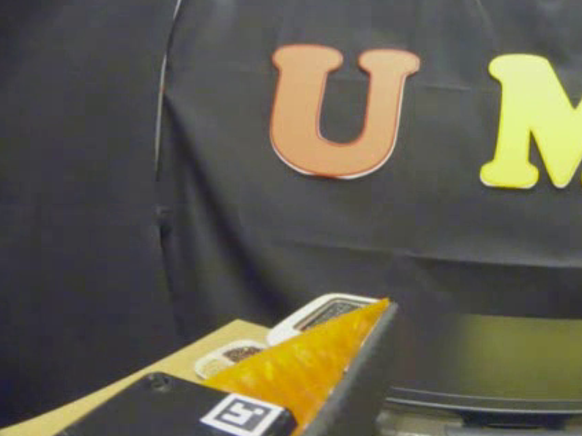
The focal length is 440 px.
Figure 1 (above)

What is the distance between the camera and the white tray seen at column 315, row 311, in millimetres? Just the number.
609
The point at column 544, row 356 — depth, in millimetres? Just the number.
380
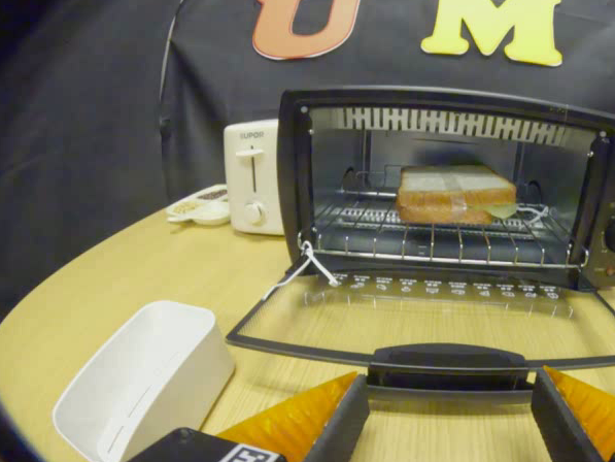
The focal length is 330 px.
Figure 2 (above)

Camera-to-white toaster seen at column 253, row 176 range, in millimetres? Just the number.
387
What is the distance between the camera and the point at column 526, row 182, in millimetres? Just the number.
333
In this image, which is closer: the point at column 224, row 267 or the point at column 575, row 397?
point at column 575, row 397
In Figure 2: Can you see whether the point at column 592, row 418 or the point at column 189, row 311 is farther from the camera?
point at column 189, row 311
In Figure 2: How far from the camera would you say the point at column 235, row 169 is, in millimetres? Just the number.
395
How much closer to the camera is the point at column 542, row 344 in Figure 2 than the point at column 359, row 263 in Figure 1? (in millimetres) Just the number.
683
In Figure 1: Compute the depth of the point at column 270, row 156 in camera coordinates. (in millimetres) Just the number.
915
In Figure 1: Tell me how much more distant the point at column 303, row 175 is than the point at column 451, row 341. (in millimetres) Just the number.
438
